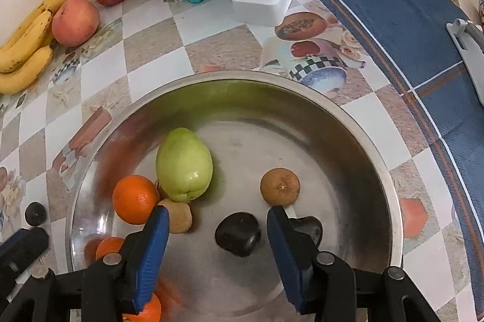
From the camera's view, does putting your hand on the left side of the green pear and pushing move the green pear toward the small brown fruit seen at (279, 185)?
yes
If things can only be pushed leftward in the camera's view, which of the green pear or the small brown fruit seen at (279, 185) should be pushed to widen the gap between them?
the green pear
